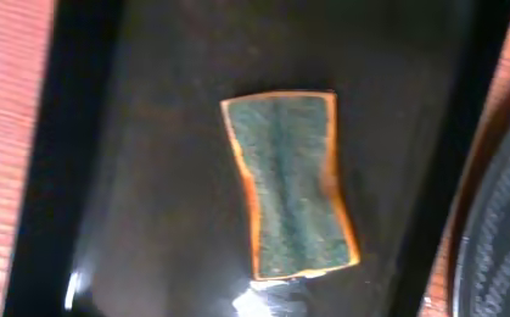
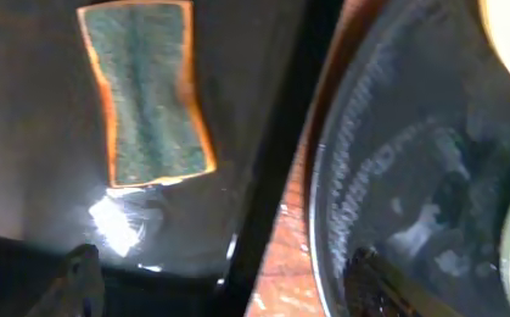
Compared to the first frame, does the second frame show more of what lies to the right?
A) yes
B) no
A)
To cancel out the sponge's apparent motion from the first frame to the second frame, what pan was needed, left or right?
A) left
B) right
A)
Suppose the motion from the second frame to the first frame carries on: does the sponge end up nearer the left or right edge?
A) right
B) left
A)
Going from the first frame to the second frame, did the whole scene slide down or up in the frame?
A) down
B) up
B)
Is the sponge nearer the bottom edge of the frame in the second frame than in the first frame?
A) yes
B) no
B)
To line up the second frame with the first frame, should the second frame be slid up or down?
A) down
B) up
A)
